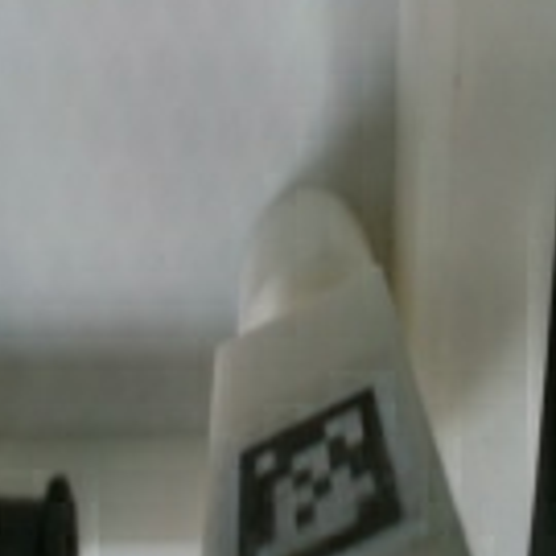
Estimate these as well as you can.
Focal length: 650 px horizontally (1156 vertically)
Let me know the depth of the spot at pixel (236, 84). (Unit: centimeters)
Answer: Its depth is about 14.3 cm.
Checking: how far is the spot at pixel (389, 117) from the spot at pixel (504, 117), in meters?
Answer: ~0.032 m
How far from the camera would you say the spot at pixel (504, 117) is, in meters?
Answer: Approximately 0.118 m.
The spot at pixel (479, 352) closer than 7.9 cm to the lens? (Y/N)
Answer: N
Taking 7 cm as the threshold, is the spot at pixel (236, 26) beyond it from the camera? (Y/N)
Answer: Y
